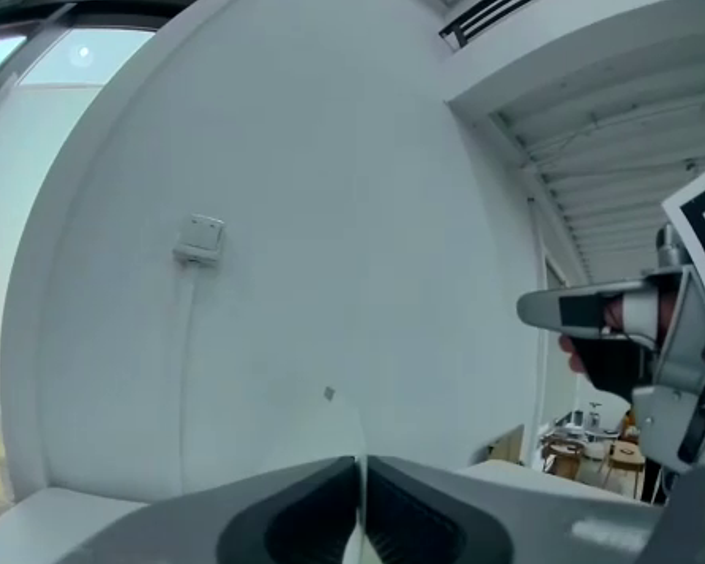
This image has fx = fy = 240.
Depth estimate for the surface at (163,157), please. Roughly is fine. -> In this image, the depth of the surface at (163,157) is roughly 17 inches.
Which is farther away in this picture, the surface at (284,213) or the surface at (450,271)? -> For the surface at (284,213) versus the surface at (450,271), the deeper object is the surface at (450,271).
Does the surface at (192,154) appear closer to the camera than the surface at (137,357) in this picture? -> No.
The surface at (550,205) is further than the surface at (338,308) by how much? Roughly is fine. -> From the viewpoint, the surface at (550,205) is farther than the surface at (338,308) by approximately 44 inches.
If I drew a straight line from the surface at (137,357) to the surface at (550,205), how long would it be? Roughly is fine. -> Taking depth into account, the surface at (137,357) and the surface at (550,205) are 102 inches apart.
